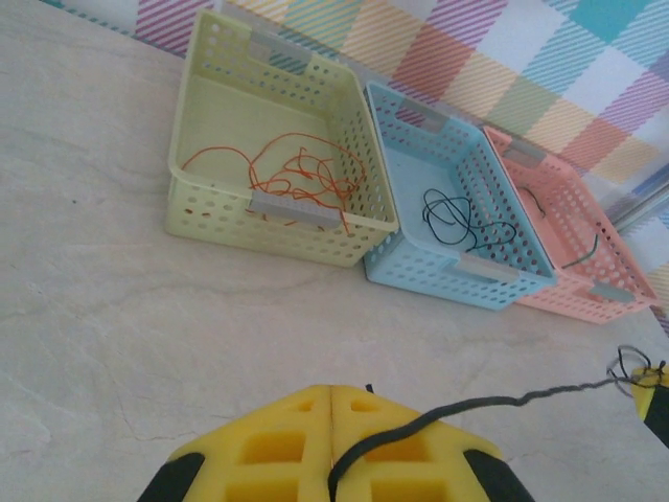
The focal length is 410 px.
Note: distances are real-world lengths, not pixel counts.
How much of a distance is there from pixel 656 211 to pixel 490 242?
0.504 m

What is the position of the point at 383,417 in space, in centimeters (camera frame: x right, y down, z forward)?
(1.0, 3.0, 7.4)

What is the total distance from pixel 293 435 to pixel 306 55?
0.536 m

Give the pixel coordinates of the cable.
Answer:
(523, 397)

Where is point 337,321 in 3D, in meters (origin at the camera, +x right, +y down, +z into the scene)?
(0.008, 0.065, 0.388)

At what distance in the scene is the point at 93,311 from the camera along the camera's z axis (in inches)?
11.66

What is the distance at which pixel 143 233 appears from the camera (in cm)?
35.4

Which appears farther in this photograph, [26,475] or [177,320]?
[177,320]

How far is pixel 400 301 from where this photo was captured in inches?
17.41

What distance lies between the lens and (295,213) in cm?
33.6

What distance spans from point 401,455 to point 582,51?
0.710m

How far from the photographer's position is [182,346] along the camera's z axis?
0.310 meters

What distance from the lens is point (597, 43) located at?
58.3cm

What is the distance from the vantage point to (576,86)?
633 mm

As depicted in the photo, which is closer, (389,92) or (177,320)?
(177,320)

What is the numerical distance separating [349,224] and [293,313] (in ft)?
0.312

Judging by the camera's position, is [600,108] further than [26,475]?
Yes

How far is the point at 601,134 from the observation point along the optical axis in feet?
2.303
